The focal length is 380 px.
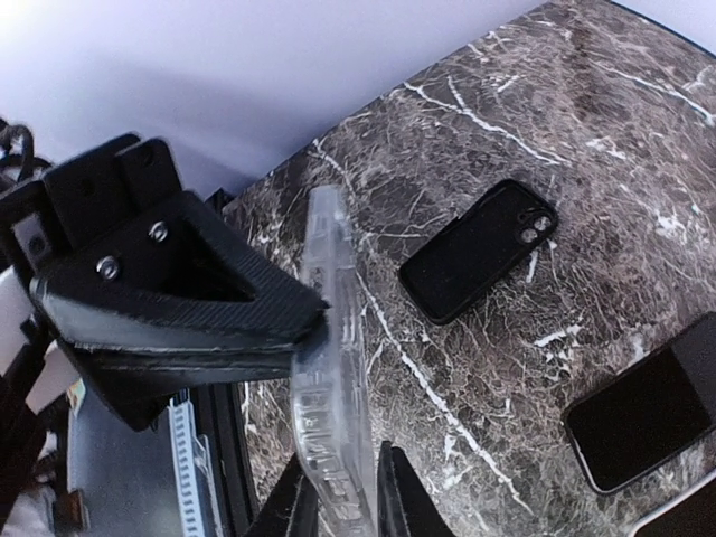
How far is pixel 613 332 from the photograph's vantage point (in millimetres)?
243

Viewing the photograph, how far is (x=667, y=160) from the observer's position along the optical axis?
10.49 inches

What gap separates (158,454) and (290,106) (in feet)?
1.768

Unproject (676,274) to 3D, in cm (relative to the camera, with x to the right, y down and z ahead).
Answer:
(26.3, 0.4, 22.9)

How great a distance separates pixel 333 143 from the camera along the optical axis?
0.527m

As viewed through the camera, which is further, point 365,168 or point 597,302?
point 365,168

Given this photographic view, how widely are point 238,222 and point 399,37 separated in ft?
1.230

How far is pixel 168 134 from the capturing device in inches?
21.03

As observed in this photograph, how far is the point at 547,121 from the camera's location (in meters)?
0.358

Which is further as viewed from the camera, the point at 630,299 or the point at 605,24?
the point at 605,24

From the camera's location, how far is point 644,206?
0.266m

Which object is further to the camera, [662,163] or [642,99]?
[642,99]

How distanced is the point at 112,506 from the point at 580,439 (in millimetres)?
608

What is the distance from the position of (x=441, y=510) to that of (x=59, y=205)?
304mm

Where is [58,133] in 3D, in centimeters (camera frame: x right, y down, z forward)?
(-46.1, -21.7, 46.6)

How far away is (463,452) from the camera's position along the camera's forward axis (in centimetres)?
26.4

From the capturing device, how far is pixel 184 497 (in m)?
0.372

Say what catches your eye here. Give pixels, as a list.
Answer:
- clear phone case [327, 369]
